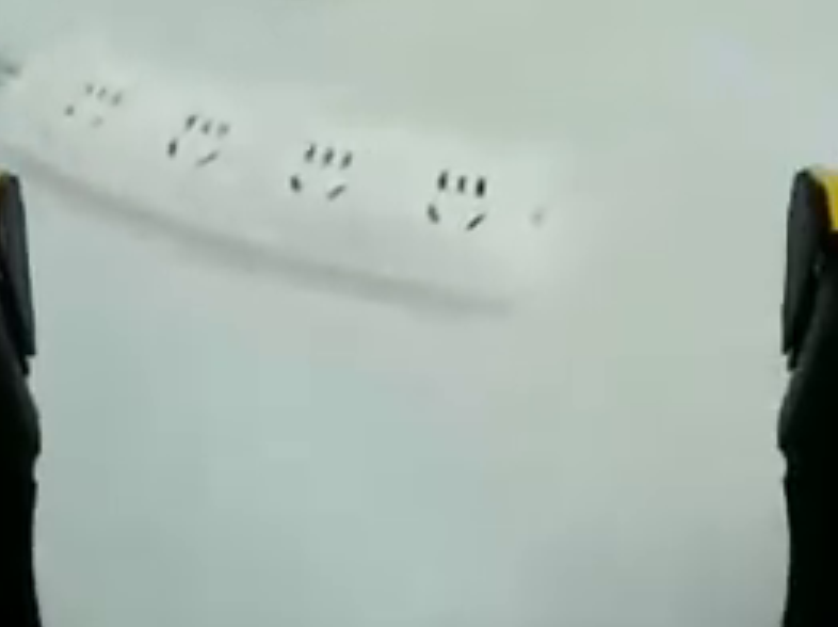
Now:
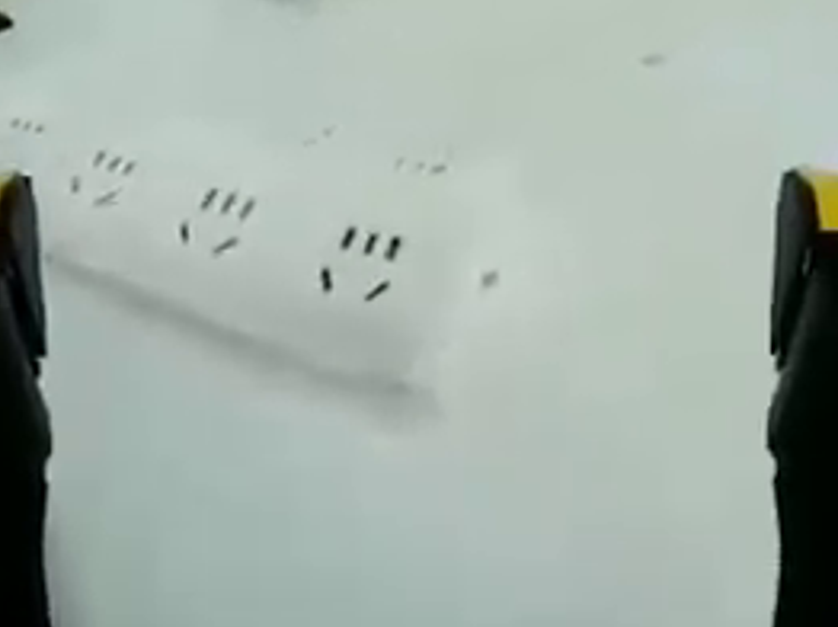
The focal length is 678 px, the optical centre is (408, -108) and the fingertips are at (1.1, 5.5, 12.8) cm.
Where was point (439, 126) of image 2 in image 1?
[441, 111]
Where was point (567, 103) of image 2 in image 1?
[555, 94]
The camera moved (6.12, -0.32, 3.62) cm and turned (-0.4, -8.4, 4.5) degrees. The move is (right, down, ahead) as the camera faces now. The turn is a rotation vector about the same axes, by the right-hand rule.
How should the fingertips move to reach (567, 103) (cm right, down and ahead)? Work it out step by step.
In image 1: (555, 94)
Lens distortion: small
With the camera's turn undone = (555, 94) rotated by (0.4, 8.4, -4.5) degrees = (679, 81)
Disparity in x = 679 − 567 = 112 px
Pixels from centre = 679 − 408 = 271 px
Depth = (focal length × move right − pixels from centre × move ahead) ÷ disparity = (678 × 6.12 − 271 × 3.62) ÷ 112 = (4149.36 − 981.02) ÷ 112 = 3168.34 ÷ 112 = 28.3 cm
Right of the camera ≈ 7.0 cm
Down from the camera ≈ 9.3 cm
Offset = (right, down, depth) − fingertips = (7.0, 9.3, 28.3) − (1.1, 5.5, 12.8) = (5.9, 3.8, 15.5) cm
Between the fingers? no
